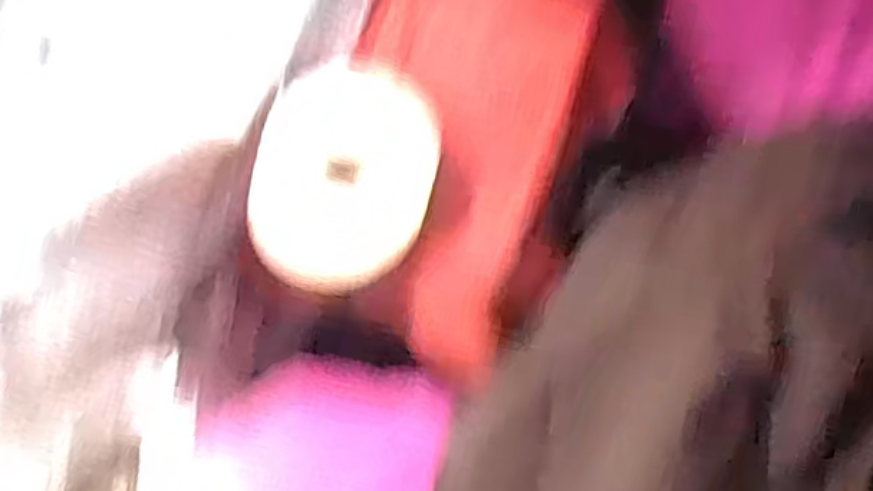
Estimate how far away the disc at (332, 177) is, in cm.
45.5
